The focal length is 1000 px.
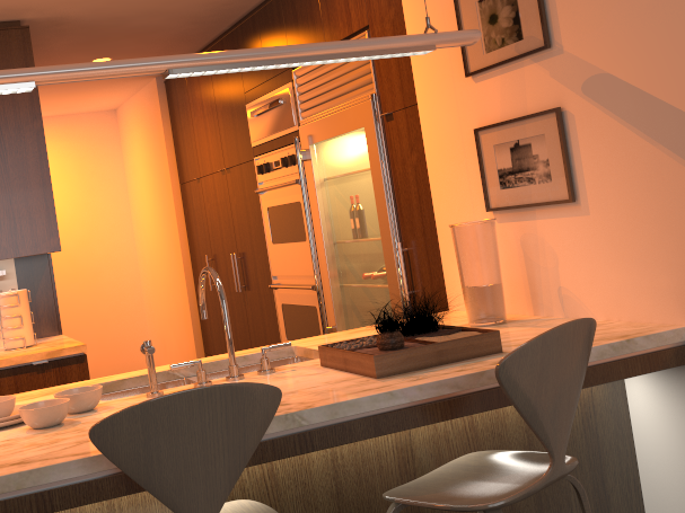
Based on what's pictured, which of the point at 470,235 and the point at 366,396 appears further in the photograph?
the point at 470,235

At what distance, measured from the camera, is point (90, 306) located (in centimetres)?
887

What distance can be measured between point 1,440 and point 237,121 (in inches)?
151

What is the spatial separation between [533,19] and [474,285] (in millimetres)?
881

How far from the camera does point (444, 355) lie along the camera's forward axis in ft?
8.98

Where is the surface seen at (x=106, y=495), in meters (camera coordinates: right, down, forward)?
(-0.52, 0.52, 2.18)

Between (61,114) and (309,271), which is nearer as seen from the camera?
(309,271)

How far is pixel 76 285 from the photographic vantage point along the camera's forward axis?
8821 mm

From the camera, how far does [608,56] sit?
2933 millimetres

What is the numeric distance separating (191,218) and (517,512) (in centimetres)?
484

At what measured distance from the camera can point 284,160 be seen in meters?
5.41

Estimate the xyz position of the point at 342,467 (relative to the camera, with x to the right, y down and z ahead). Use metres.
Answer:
(0.00, 0.57, 2.74)

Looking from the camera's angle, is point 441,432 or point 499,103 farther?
point 499,103

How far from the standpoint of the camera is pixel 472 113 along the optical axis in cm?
363

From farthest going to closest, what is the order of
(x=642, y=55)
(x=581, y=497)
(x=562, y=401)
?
(x=642, y=55), (x=581, y=497), (x=562, y=401)

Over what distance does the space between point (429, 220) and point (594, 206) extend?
3.60 ft

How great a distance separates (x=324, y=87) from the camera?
15.9 ft

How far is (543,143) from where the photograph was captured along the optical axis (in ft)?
10.7

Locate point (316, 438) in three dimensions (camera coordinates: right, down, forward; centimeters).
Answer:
(-6, 43, 238)

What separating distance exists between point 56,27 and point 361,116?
1.95 meters

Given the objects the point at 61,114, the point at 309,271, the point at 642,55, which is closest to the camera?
the point at 642,55

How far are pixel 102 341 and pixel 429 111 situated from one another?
5.75 metres

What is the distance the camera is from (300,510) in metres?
2.69
